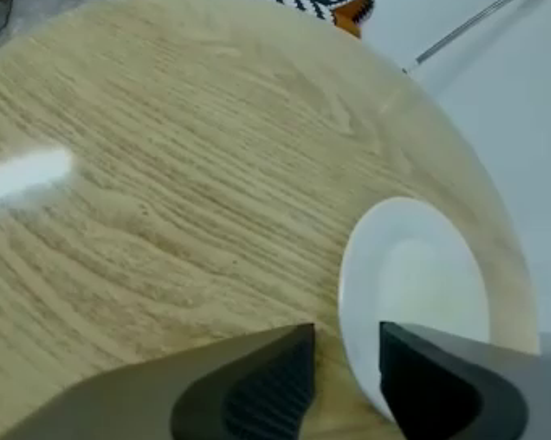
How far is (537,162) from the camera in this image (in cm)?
36.3

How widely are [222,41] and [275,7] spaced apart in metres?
0.102

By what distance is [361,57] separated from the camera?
227mm

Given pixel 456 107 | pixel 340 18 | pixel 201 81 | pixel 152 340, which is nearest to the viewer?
pixel 152 340

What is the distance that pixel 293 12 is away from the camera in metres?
0.210

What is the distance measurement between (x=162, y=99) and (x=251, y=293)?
108 mm

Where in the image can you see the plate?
(422, 272)

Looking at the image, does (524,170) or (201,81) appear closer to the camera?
(201,81)

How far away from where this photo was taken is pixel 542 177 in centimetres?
36.2

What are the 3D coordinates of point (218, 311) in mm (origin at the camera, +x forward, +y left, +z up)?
(101, 24, -37)

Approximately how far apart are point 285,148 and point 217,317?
9.6cm

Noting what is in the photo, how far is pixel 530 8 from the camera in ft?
0.780

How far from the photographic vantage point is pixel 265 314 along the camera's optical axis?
0.107 m

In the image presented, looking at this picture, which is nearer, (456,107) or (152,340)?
(152,340)

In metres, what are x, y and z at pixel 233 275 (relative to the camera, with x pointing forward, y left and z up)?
(0.108, 0.018, -0.024)

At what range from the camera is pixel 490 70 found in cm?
38.6

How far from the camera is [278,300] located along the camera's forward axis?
0.110m

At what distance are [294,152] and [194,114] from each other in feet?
0.196
